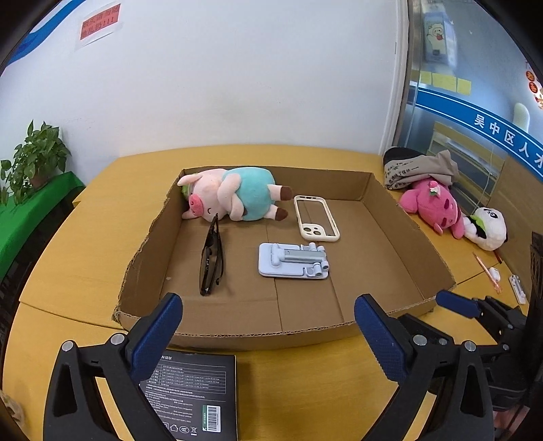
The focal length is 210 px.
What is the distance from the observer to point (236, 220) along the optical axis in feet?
1.251

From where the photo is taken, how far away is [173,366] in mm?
163

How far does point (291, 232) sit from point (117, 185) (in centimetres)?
58.0

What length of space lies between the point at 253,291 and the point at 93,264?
0.316 m

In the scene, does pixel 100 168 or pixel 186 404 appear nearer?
pixel 186 404

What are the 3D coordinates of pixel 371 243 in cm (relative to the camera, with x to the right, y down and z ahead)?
(20.7, 1.9, 38.4)

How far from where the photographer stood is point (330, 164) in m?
0.732

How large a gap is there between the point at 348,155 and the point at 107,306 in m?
0.986

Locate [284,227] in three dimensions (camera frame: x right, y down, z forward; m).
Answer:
(0.031, -0.014, 0.405)

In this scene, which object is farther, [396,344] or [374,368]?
[374,368]

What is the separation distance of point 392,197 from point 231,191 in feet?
1.067

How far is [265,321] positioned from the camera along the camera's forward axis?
0.828 ft

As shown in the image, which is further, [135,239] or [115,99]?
[115,99]

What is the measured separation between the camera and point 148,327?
73 millimetres

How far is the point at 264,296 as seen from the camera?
282 millimetres

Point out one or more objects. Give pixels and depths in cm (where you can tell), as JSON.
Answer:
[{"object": "teal shirt", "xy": [256, 193], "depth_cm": 35.4}, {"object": "white plush", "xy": [486, 228]}, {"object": "pale blue phone stand", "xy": [293, 261], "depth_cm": 31.4}, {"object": "shallow cardboard tray", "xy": [420, 244], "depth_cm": 30.0}, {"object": "black box", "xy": [190, 396], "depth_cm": 14.2}, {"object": "folded grey cloth", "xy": [420, 167], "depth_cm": 51.1}]

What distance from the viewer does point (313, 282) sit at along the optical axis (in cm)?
30.7

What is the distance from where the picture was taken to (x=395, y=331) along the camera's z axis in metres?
0.070
